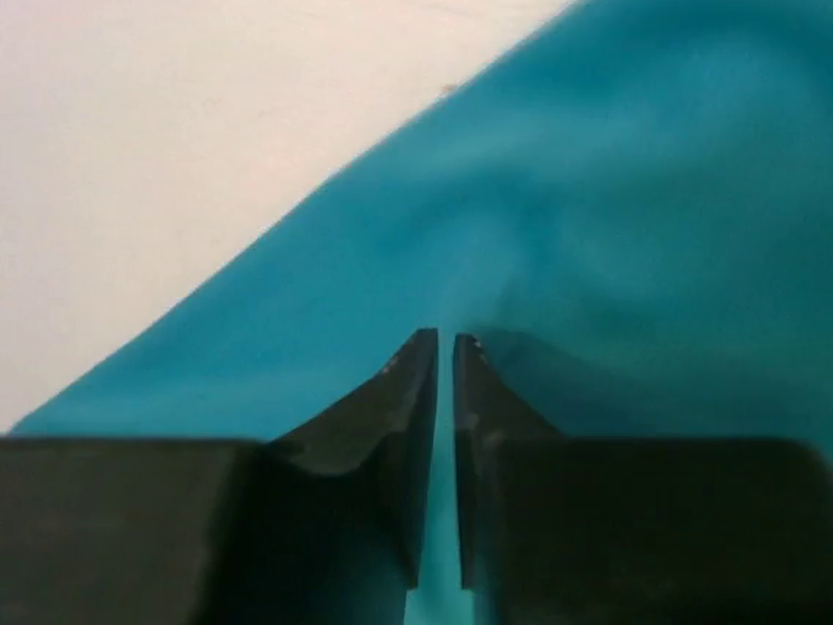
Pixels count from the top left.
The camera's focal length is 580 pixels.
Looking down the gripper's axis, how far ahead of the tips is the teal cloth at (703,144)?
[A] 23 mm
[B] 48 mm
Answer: A
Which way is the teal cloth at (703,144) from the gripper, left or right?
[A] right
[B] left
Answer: A
